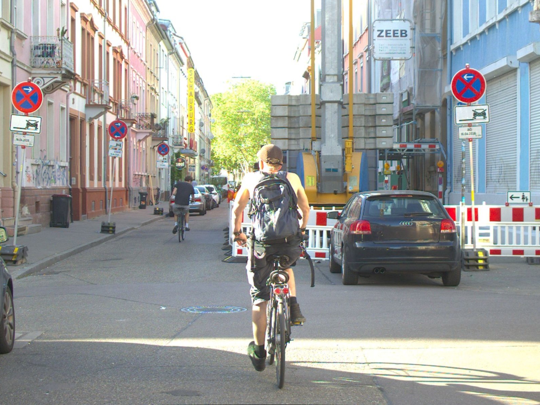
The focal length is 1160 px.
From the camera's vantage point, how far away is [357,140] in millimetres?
28389

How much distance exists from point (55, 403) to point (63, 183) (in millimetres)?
29942

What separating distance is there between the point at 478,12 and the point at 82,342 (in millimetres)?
21010

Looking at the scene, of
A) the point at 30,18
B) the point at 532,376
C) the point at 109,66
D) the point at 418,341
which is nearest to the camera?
the point at 532,376

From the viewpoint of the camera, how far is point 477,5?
30020 mm

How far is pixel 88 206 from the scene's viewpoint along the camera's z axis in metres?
42.8

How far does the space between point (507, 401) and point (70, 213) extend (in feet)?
94.8

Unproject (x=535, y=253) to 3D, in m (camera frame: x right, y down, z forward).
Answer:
(4.74, 0.91, 20.73)

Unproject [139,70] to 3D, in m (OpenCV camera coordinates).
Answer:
(-6.89, -6.94, 60.83)

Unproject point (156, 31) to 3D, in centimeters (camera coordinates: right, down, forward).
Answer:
(-703, -1054, 7158)

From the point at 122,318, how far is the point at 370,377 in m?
4.43

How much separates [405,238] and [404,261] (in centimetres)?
33

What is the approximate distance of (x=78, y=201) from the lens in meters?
36.1

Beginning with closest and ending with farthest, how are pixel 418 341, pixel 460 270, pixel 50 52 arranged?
pixel 418 341 → pixel 460 270 → pixel 50 52

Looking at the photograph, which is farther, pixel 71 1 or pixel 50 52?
pixel 71 1

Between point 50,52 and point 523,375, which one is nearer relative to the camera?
point 523,375

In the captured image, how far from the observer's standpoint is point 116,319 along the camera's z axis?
1287 cm

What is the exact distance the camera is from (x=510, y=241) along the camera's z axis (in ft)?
84.1

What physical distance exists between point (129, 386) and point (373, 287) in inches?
346

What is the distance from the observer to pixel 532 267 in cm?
2030

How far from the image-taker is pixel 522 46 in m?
24.7

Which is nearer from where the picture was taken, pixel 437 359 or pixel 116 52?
pixel 437 359

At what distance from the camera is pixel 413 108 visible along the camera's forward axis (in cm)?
3503
